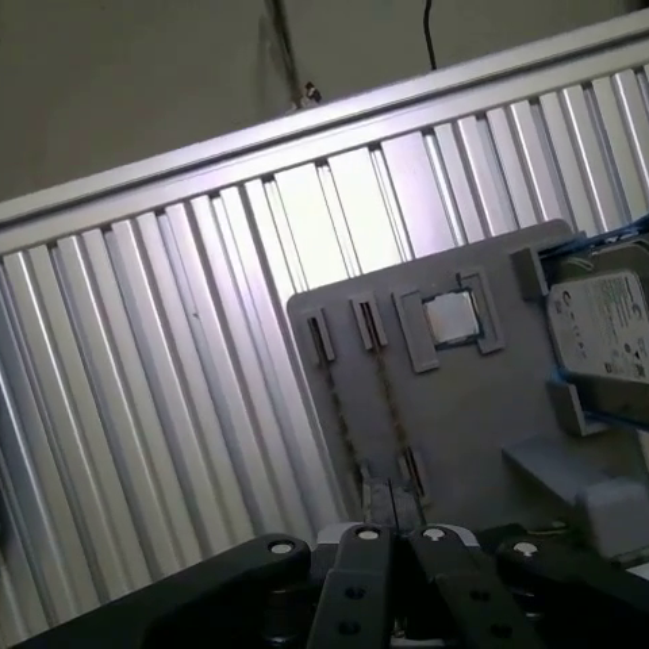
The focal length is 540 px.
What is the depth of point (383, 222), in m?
0.376
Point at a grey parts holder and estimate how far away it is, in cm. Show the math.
Location: (429, 364)
Edge pixels: (324, 436), (554, 369)
Apparent span = √((554 - 324)² + (436 - 369)²) = 240 px
Physical span ≈ 16.7 cm
Depth = focal length · physical span / apparent span = 540 · 16.7 / 240 = 37.6 cm
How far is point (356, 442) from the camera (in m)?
0.370
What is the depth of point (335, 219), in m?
0.376
